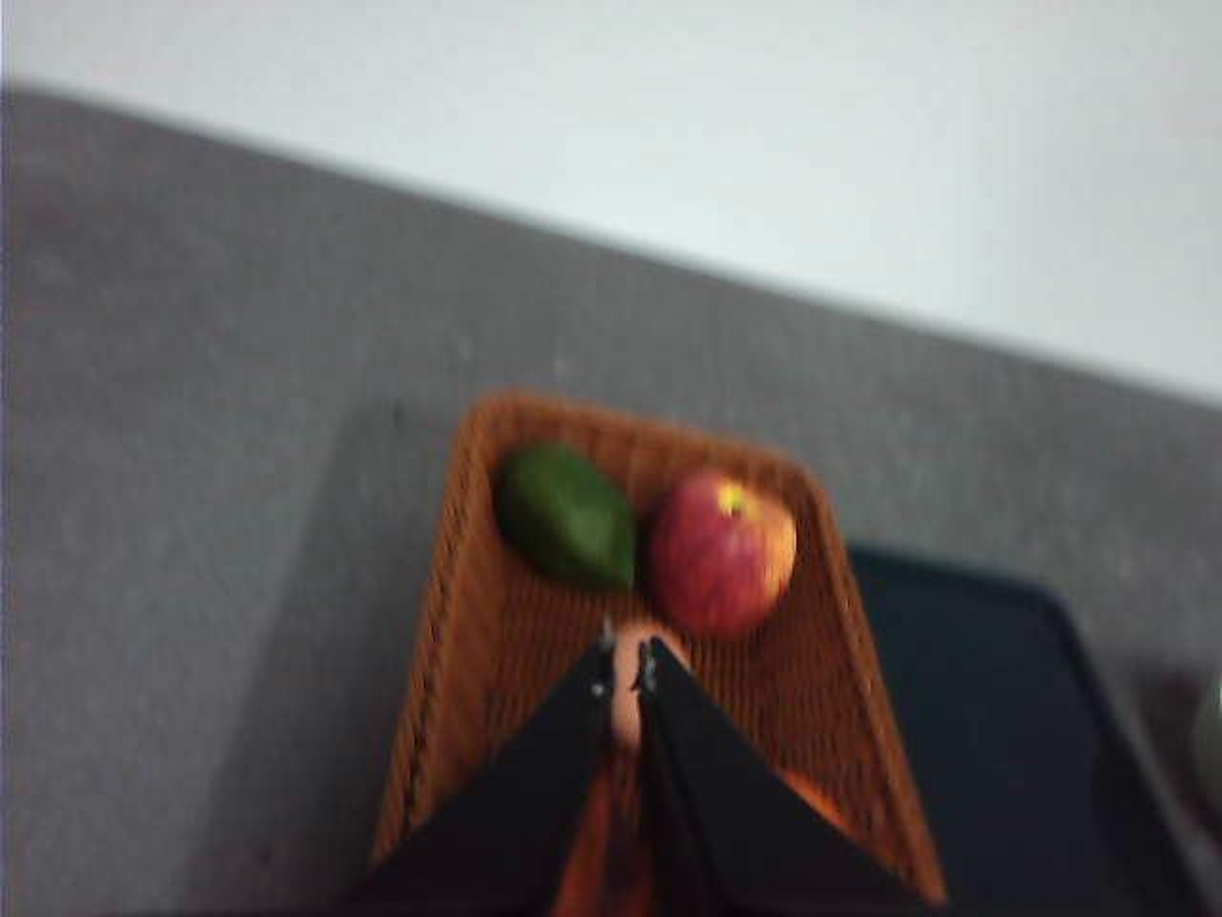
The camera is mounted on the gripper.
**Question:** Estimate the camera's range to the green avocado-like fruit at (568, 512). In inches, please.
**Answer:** 15.7

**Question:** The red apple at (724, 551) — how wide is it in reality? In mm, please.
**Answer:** 68

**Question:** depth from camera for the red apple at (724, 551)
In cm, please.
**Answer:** 38.8

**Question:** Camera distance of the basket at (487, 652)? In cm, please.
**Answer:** 37.9

